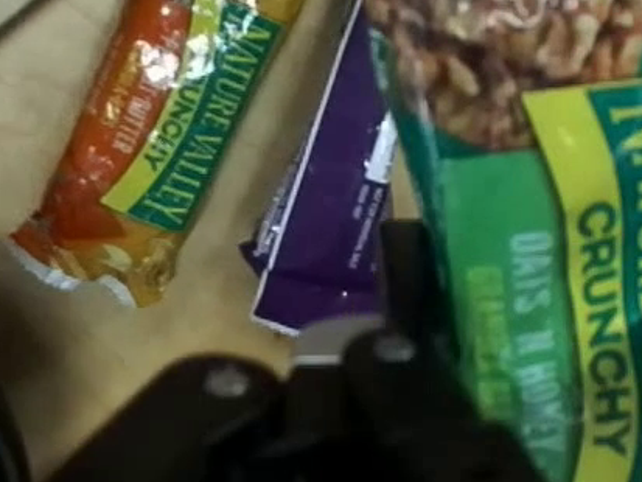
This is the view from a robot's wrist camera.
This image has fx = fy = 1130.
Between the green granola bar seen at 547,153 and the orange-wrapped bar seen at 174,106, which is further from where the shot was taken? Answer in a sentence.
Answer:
The orange-wrapped bar is farther.
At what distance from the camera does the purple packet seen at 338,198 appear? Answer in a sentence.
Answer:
The depth is 31 cm.
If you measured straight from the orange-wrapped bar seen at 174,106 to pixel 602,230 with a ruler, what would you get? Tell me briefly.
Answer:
Straight line: 18 cm.
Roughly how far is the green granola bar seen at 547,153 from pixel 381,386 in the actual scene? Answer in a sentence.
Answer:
I get 4 cm.
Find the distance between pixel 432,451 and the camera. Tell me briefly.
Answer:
Roughly 10 cm.
